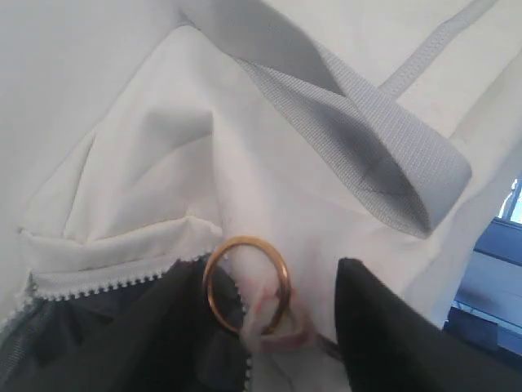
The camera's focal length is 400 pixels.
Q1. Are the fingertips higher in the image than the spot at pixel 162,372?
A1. Yes.

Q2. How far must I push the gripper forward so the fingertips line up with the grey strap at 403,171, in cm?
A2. Approximately 3.0 cm.

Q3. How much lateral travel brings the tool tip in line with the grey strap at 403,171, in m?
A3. 0.048 m right.

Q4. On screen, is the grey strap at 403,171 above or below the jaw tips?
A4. Above.

